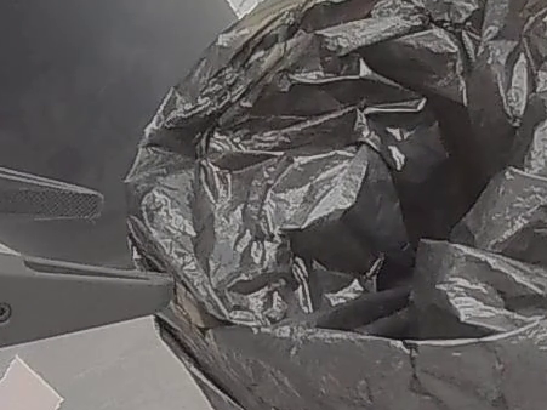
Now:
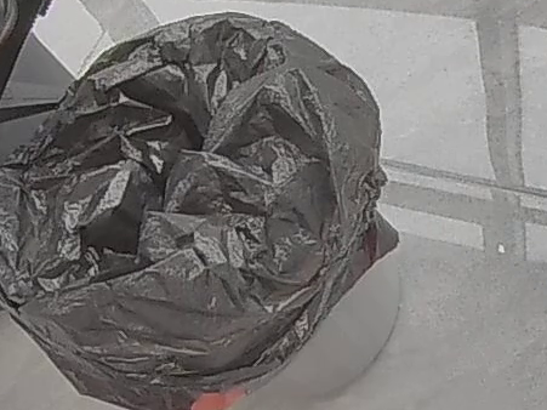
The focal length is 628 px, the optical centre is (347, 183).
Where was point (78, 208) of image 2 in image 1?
[287, 201]
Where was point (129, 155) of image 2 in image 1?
[364, 142]
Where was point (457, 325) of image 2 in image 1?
out of view
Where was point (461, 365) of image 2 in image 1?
out of view
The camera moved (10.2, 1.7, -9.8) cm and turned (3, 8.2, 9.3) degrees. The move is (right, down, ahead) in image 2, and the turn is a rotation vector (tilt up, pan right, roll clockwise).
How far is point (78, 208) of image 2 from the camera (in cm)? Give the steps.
Match in image 1: (287, 201)
Lens distortion: too large to triangulate
Depth by eye ≈ 35.5 cm
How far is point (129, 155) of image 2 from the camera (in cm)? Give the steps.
Match in image 1: (364, 142)
Lens distortion: too large to triangulate
Depth by eye ≈ 37.4 cm
